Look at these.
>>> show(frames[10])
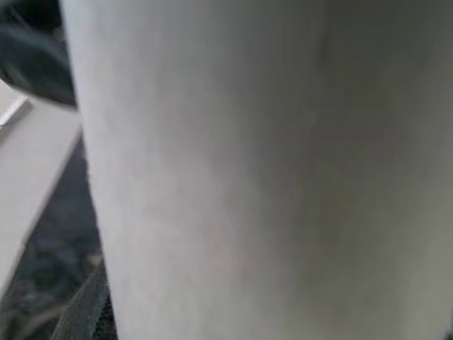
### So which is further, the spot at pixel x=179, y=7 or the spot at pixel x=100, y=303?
spot at pixel x=100, y=303

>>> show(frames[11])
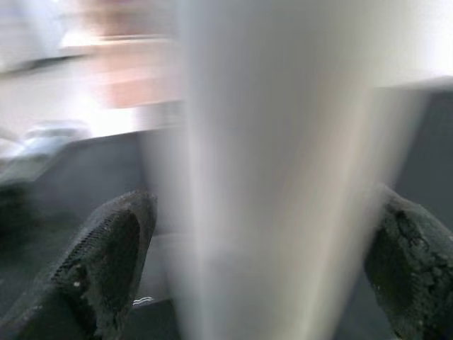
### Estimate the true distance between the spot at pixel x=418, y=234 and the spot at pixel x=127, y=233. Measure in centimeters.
7.1

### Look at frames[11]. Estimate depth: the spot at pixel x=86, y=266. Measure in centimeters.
6.2

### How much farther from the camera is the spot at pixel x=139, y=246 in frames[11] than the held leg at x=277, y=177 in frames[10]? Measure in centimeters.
3.5

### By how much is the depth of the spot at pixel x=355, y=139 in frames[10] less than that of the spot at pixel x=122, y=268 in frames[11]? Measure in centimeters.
2.8

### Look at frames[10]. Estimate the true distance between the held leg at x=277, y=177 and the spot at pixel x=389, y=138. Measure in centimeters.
1.3

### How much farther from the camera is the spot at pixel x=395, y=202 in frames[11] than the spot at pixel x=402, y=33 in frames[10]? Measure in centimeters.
3.4

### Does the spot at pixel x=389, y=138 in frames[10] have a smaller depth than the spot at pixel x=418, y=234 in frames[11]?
Yes

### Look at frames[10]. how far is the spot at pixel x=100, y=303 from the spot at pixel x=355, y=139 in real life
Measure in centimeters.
5.0

